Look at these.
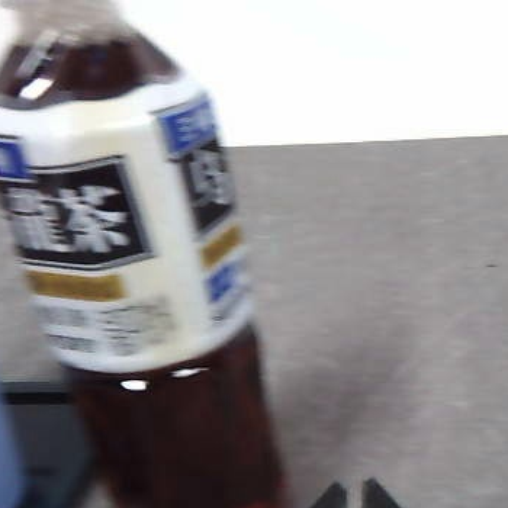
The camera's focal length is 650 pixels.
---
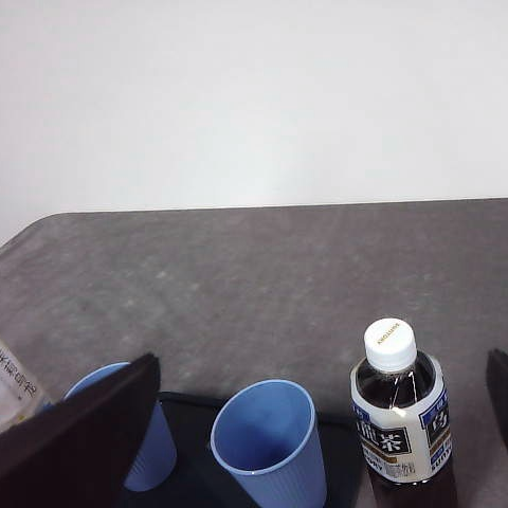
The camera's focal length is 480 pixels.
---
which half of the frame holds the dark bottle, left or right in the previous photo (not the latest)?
Left

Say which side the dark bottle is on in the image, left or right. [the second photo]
Right

